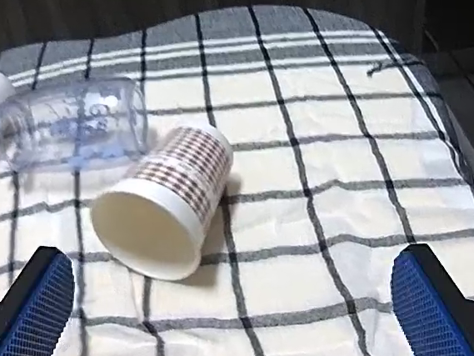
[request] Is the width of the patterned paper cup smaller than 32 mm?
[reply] no
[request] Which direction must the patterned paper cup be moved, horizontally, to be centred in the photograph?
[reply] right
